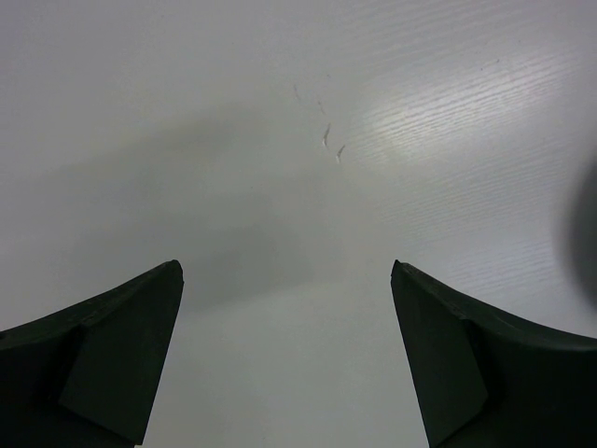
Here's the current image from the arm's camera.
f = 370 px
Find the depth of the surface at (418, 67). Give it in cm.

27.0

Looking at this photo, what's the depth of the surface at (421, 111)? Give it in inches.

10.9

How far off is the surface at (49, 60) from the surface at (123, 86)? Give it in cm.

6.0

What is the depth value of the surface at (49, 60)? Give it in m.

0.282

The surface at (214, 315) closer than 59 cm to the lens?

Yep.

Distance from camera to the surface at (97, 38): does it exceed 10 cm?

Yep.

